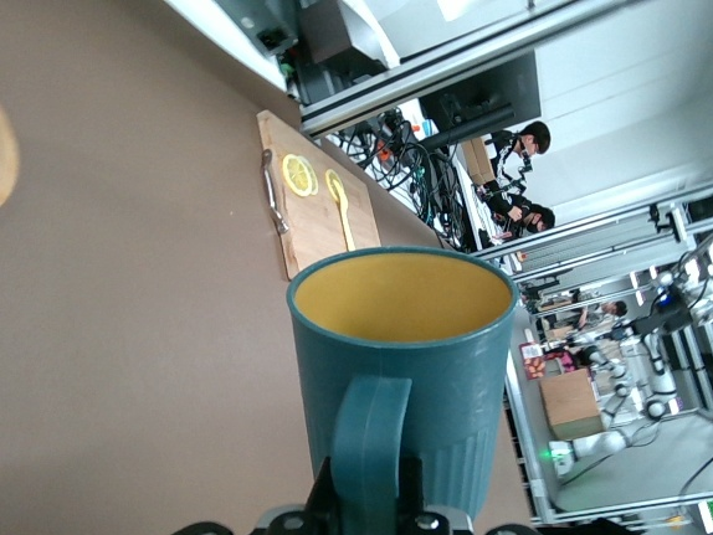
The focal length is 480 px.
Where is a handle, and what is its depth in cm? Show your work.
Location: (368, 428)
Endpoints: (332, 482), (398, 487)
Size in pixels = √((398 - 332)² + (487 - 482)²) = 66 px
True size ≈ 1.7 cm
Depth = focal length · true size / size in pixels = 480 · 1.7 / 66 = 12.4 cm
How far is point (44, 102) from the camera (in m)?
0.352
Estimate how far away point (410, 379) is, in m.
0.132
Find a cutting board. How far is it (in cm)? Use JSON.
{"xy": [313, 236], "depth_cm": 66.8}
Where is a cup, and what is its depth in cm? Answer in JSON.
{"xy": [401, 329], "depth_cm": 19.2}
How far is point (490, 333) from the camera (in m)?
0.138
